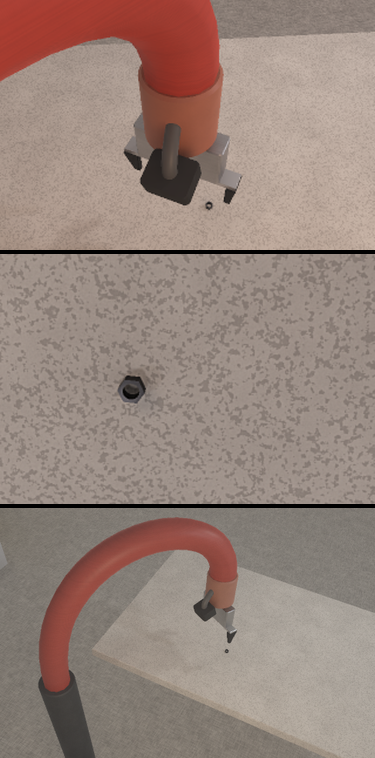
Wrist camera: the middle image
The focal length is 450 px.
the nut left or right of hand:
left
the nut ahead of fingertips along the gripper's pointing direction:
7.7 cm
